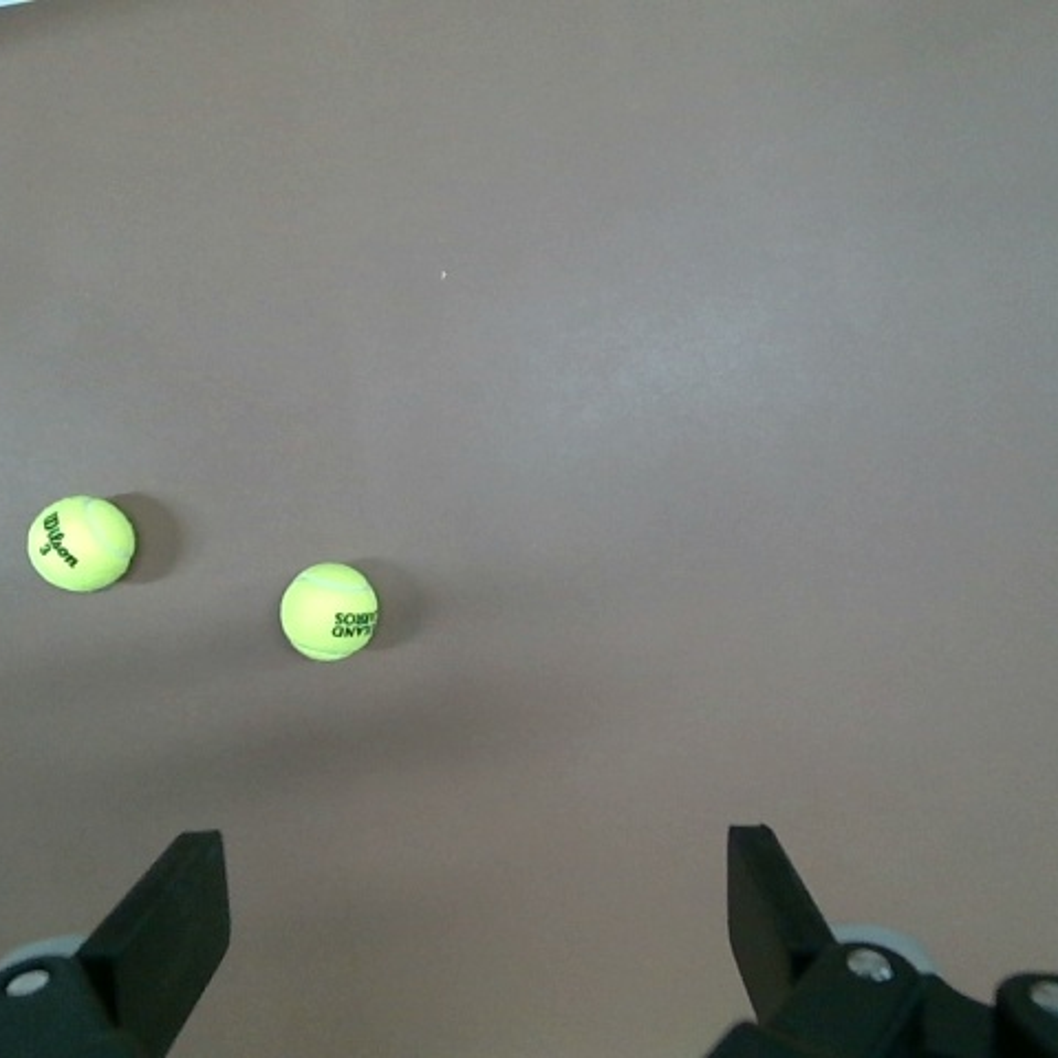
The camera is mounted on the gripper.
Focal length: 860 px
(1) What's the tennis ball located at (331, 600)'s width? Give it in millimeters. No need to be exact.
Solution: 67 mm
